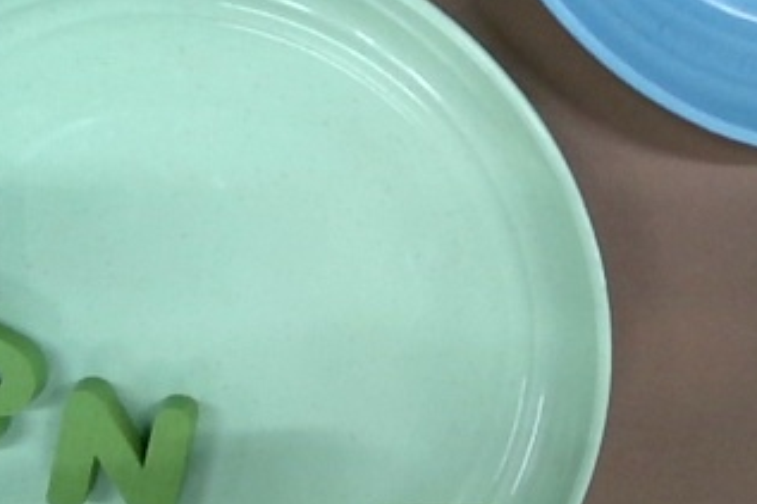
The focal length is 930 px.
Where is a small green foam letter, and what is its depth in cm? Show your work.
Pixel: (101, 433)
Opposite edges: (58, 439), (184, 465)
Span in the image = √((184 - 58)² + (465 - 439)²) = 129 px
True span ≈ 2.9 cm
Distance from the camera = focal length · true span / span in the image = 930 · 2.9 / 129 = 20.9 cm
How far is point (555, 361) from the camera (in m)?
0.223
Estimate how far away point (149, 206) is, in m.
0.213
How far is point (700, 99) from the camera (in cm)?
20.7
